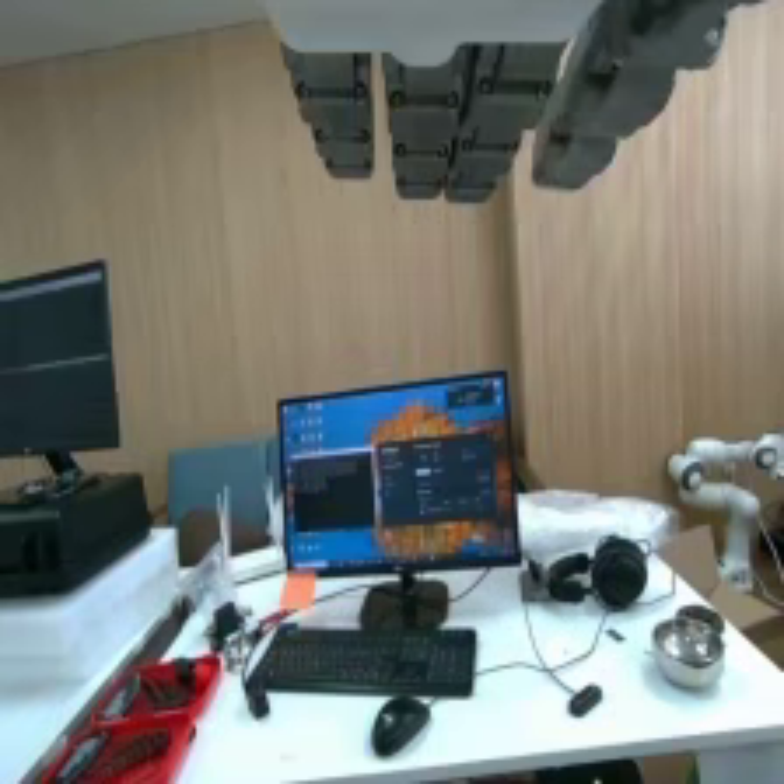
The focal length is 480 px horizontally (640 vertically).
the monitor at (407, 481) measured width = 52.7 centimetres
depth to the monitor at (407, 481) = 109.2 centimetres
